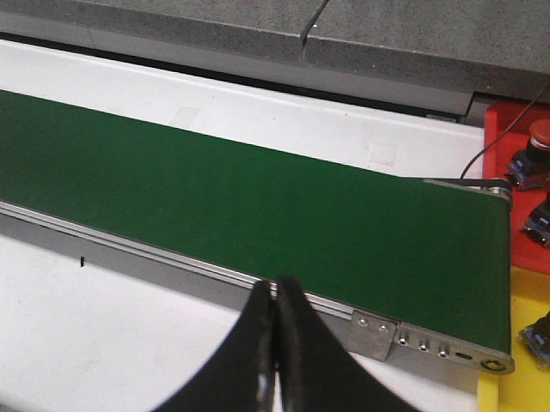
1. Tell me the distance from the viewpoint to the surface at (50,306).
409 mm.
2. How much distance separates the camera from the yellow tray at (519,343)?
Roughly 369 mm from the viewpoint.
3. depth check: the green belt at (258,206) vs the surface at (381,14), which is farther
The surface at (381,14) is further.
